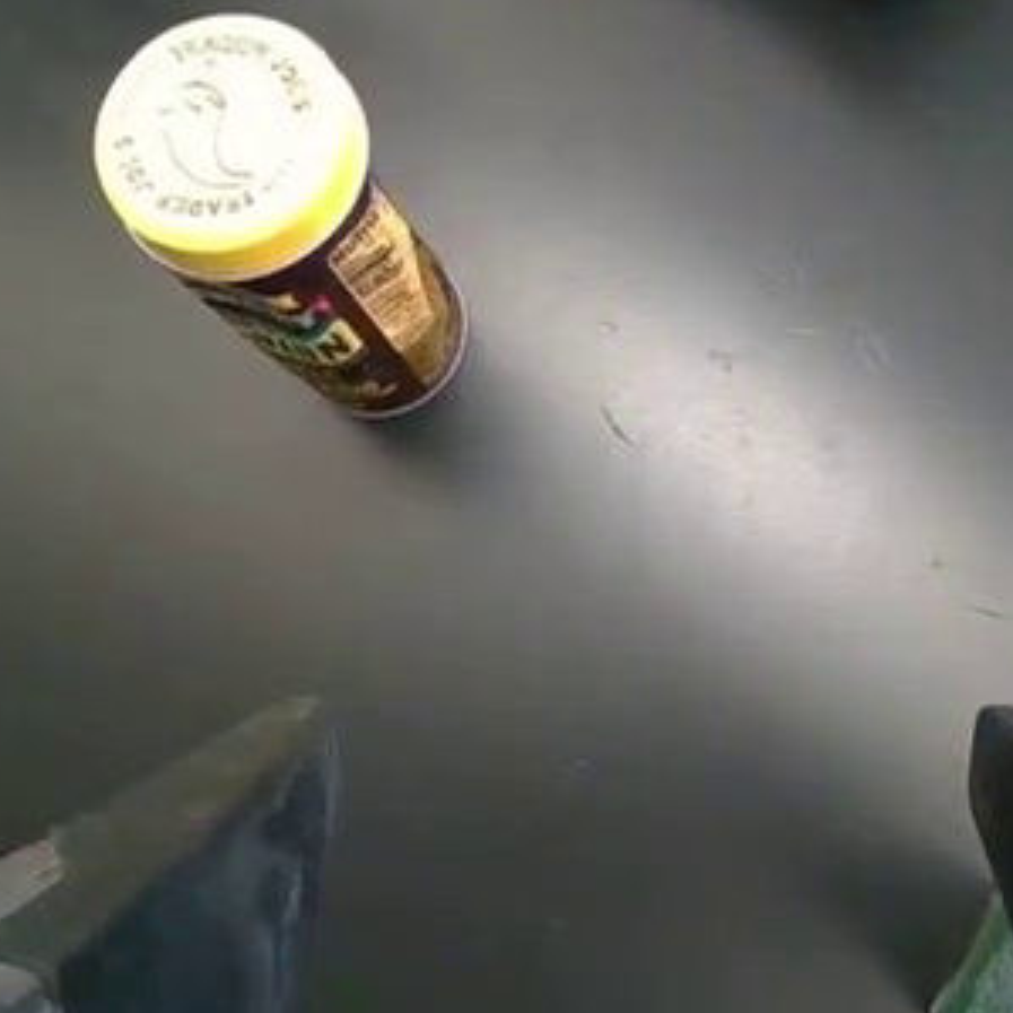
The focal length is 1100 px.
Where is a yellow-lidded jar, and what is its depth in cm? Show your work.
Position in the image: (245, 194)
Endpoints: (190, 286), (367, 168)
Apparent size = √((367 - 190)² + (286 - 168)²) = 213 px
Real size ≈ 4.2 cm
Distance from the camera = focal length · real size / apparent size = 1100 · 4.2 / 213 = 21.7 cm
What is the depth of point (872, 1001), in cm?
26.9
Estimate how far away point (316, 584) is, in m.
0.307
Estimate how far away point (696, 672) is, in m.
0.287
